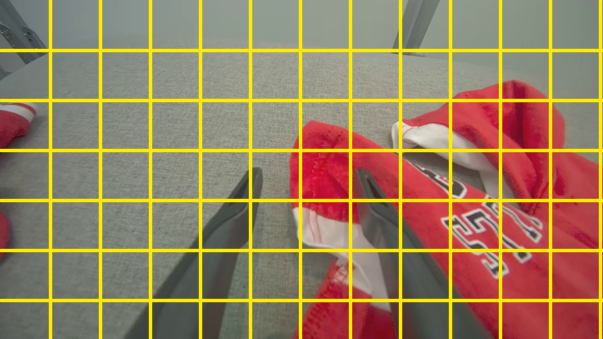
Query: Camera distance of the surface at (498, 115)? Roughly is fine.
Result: 15 cm
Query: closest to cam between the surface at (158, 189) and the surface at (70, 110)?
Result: the surface at (158, 189)
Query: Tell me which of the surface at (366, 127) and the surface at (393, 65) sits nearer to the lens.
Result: the surface at (366, 127)
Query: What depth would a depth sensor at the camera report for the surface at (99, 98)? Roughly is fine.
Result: 18 cm
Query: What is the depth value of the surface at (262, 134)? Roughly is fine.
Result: 16 cm
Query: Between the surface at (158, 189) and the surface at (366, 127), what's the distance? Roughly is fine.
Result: 14 cm
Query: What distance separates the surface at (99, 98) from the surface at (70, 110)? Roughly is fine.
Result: 2 cm
